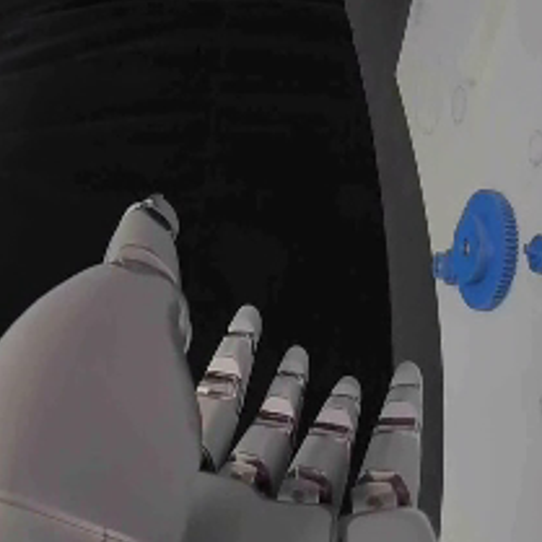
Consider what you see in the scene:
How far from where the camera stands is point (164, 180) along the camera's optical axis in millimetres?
779

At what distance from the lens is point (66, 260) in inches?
28.29

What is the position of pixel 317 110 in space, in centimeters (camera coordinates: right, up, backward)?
(12.4, 30.3, -82.6)

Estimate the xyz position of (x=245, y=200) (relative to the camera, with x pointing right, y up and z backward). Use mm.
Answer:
(-54, 120, -754)

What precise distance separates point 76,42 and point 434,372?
128.0cm

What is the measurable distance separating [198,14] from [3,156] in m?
0.73

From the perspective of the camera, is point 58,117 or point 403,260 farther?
point 58,117

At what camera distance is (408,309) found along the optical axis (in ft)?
1.11

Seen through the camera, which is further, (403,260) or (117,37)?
(117,37)

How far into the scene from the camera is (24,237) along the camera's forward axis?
0.74m

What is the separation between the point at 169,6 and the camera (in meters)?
1.01

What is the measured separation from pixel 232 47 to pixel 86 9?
2.189ft

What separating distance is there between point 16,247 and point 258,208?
62.4cm

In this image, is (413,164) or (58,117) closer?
(413,164)

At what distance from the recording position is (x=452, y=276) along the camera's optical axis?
216 millimetres

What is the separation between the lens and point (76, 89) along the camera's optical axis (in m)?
0.91

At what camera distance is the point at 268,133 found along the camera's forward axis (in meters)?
0.81

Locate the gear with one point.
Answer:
(483, 245)
